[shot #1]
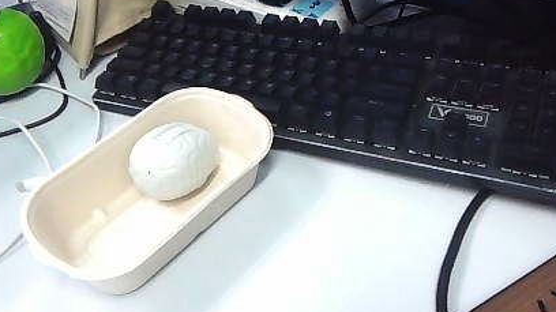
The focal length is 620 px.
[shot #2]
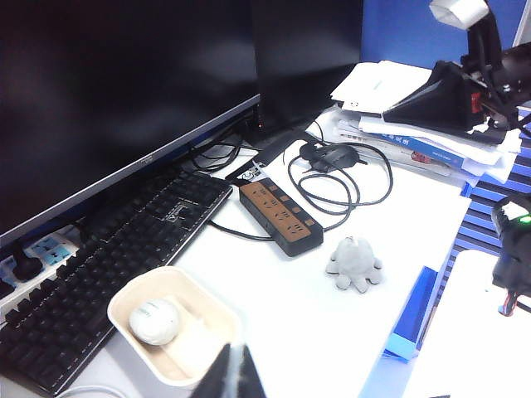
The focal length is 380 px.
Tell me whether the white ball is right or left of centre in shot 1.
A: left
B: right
A
